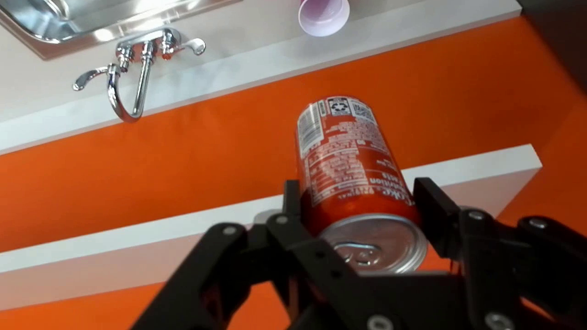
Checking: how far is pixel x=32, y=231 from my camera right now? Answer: From the viewpoint of this photo, pixel x=32, y=231 is 717 mm away.
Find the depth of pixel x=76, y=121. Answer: The distance between the lens and pixel x=76, y=121 is 829 mm.
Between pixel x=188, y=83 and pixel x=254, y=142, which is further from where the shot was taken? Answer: In this photo, of pixel x=254, y=142 and pixel x=188, y=83, the more distant one is pixel x=188, y=83.
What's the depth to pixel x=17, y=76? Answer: From the lens, pixel x=17, y=76 is about 788 mm away.
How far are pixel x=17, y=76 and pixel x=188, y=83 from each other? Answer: Measured in 3D, the distance from pixel x=17, y=76 to pixel x=188, y=83 is 402 mm.
